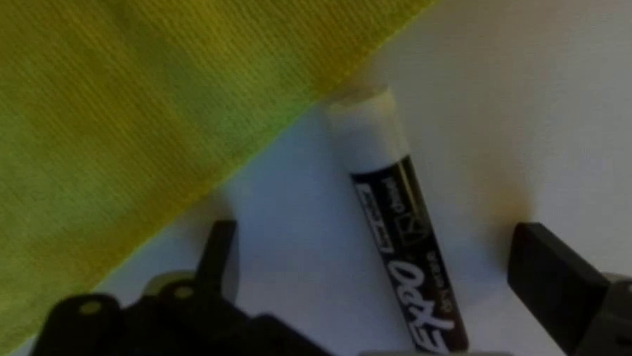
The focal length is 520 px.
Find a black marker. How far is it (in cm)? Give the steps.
Pixel: (413, 256)
Edge pixels: (371, 235), (429, 217)
Size in the image = sqrt((429 - 371)^2 + (235 - 217)^2) = 61 px
Actual size ≈ 1.6 cm
Depth = focal length * actual size / size in the image = 520 * 1.6 / 61 = 13.6 cm
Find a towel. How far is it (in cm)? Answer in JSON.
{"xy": [37, 88], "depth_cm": 13.7}
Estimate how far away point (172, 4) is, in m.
0.13
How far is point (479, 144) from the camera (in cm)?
15.0
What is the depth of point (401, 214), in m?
0.14
